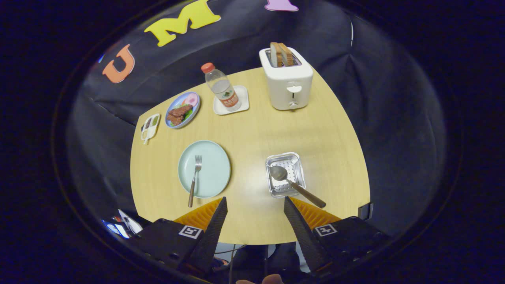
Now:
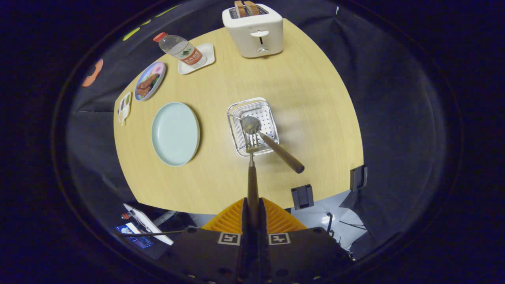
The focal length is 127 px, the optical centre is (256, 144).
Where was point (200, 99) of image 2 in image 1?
[234, 143]
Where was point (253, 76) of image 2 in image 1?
[282, 128]
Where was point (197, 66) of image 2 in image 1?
[233, 109]
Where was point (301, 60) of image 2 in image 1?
[322, 113]
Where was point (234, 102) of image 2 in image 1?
[267, 153]
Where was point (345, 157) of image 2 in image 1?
[354, 197]
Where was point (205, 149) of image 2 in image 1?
[233, 188]
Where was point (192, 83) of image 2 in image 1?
[227, 126]
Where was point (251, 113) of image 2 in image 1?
[279, 162]
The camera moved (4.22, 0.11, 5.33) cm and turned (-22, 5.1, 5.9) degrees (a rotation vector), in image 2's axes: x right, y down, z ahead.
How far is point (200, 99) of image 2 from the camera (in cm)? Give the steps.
Same point in image 1: (234, 143)
Lens distortion: too large to triangulate
Depth by eye ≈ 30.6 cm
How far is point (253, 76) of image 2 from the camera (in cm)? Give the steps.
Same point in image 1: (282, 128)
Lens distortion: too large to triangulate
Depth by eye ≈ 28.3 cm
